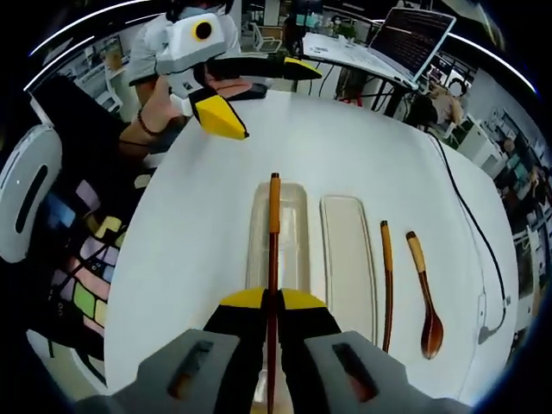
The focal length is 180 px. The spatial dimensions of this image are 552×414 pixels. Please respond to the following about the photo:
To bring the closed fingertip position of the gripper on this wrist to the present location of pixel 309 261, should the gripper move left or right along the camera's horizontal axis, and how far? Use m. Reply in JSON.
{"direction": "right", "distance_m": 0.023}

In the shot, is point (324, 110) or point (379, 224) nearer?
point (379, 224)

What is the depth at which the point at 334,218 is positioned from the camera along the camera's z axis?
7.62 inches

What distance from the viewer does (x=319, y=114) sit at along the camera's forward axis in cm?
30.9

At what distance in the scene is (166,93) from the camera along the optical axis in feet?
0.567

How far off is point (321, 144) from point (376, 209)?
0.126 m

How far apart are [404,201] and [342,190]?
0.339 ft

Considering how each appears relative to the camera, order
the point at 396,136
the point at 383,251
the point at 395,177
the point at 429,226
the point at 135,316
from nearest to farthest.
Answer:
the point at 135,316, the point at 383,251, the point at 429,226, the point at 395,177, the point at 396,136

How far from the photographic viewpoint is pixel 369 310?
0.464 feet

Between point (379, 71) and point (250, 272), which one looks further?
point (379, 71)

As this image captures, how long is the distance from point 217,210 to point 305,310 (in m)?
0.145

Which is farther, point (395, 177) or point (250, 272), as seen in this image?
point (395, 177)

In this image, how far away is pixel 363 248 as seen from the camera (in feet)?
0.578

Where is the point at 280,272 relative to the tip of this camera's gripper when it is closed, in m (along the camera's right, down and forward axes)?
(-0.005, 0.005, 0.032)

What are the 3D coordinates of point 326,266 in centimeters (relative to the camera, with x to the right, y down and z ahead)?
(5.2, 5.8, 16.6)

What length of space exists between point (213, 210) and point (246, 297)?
0.122 meters

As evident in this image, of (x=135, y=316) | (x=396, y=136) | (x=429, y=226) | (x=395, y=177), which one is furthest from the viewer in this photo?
(x=396, y=136)

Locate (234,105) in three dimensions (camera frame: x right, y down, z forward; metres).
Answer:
(-0.077, -0.197, 0.311)

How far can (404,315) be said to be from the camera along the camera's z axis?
13.5cm

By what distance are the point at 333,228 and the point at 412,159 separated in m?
0.251

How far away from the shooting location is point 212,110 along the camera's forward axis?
0.112 meters

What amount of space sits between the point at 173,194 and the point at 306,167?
171 millimetres

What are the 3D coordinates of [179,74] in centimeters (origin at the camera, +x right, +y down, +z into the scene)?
(-9.8, -13.9, 13.4)

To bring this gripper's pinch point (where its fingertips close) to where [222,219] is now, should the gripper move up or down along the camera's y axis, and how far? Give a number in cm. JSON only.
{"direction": "up", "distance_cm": 4.2}

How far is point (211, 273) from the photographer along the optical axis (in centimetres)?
15.6

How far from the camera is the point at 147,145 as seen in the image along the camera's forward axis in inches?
10.06

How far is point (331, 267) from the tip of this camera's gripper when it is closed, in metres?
0.059
